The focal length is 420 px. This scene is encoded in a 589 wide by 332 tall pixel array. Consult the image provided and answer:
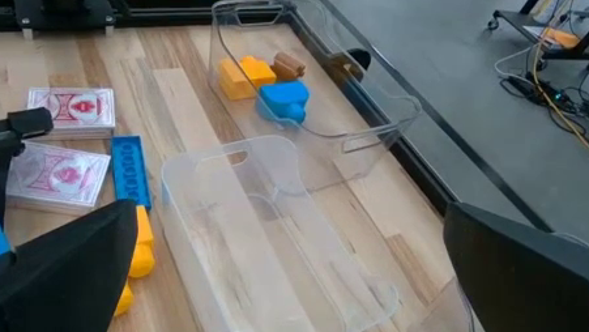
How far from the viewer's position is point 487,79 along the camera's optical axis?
2.793 meters

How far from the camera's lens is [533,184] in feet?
7.155

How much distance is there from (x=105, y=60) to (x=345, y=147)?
34.5 centimetres

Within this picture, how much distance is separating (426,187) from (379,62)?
2.120 meters

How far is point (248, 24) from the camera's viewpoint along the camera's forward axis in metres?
0.715

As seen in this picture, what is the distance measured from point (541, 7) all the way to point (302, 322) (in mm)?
3827

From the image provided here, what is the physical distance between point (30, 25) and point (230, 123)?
0.970ft

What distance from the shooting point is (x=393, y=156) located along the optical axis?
594 millimetres

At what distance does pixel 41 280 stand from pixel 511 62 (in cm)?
340.1

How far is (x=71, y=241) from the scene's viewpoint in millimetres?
77

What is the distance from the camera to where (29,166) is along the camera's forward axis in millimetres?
388

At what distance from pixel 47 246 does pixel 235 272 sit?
344 mm

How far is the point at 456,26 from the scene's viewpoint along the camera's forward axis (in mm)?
3202

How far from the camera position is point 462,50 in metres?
2.971

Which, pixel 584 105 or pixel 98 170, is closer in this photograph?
pixel 98 170

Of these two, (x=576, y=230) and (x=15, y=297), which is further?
(x=576, y=230)

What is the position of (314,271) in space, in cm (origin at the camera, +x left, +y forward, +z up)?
(-1.8, 43.6, -10.5)

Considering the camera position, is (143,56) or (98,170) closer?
(98,170)

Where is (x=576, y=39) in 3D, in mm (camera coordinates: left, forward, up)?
(-1959, 3121, 885)

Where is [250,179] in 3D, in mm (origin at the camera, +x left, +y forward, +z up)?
(51, 480, -15)

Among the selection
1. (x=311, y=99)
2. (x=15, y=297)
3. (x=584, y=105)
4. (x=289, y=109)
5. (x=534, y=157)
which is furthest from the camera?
(x=584, y=105)

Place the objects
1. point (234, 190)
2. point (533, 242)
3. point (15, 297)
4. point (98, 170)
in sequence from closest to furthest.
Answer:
1. point (15, 297)
2. point (533, 242)
3. point (98, 170)
4. point (234, 190)

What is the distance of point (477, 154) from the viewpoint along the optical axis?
2211 millimetres
